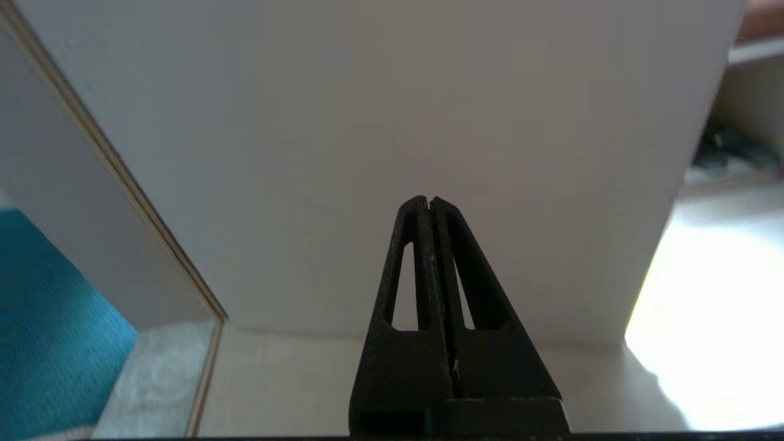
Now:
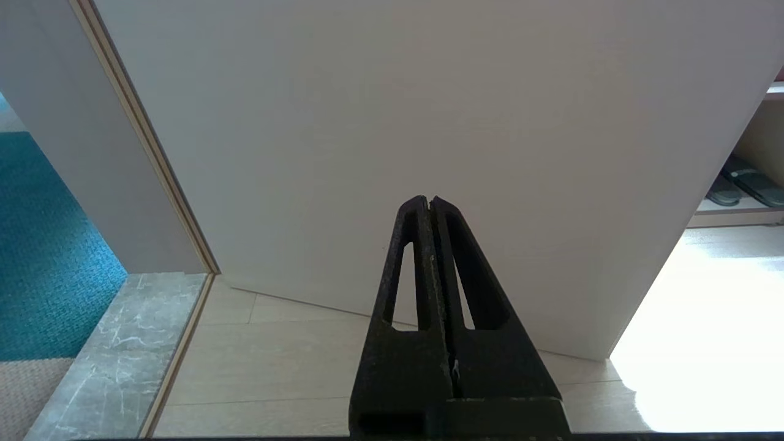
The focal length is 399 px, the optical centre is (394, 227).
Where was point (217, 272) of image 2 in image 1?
[224, 315]
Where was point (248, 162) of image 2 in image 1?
[238, 207]
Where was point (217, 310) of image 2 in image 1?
[230, 356]
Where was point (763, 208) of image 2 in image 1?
[750, 173]
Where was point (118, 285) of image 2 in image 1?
[130, 345]
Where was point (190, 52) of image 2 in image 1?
[167, 113]
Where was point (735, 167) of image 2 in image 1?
[717, 134]
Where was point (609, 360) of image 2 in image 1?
[623, 346]
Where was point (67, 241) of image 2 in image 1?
[74, 309]
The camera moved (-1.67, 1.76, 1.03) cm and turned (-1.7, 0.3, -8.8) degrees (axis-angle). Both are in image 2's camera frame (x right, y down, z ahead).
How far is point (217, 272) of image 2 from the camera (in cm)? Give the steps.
In image 1: (224, 315)
Lens distortion: small
Corrected for the turn = (224, 315) rotated by (1.7, -0.3, 8.8) degrees = (212, 276)
Shift in x = 212 - 217 = -5 px, too small to triangulate
Estimated depth ≈ 106.2 cm
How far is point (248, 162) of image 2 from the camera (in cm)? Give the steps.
In image 1: (238, 207)
Lens distortion: small
Corrected for the turn = (238, 207) rotated by (1.7, -0.3, 8.8) degrees = (241, 171)
Shift in y = 171 - 162 = 9 px, too small to triangulate
Estimated depth ≈ 75.0 cm
